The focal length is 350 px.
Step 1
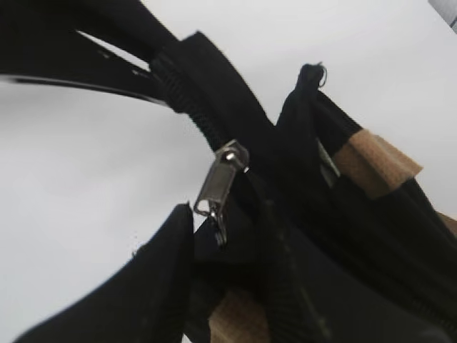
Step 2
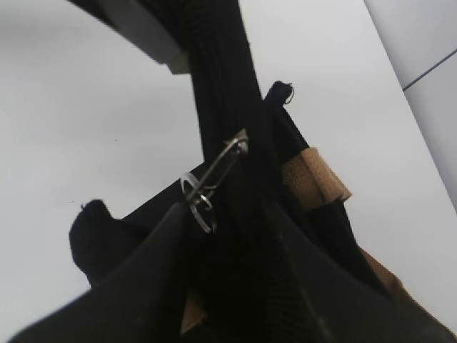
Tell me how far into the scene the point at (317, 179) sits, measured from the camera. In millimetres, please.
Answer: Approx. 159 millimetres.
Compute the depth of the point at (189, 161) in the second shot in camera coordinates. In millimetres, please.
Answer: Approx. 329 millimetres.
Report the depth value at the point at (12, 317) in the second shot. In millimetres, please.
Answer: Approx. 269 millimetres.
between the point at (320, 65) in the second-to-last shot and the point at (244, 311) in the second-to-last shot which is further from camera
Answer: The point at (320, 65) in the second-to-last shot.
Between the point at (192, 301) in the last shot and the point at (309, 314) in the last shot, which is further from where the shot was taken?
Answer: The point at (192, 301) in the last shot.
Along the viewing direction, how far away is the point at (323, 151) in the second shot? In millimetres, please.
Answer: Approx. 356 millimetres.
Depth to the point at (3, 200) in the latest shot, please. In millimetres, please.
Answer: Approx. 290 millimetres.
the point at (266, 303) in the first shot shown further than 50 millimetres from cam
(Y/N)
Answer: Y.
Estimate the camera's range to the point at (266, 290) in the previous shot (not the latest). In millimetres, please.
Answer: Approx. 106 millimetres.
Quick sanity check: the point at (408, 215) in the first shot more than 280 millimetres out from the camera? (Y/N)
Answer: N.
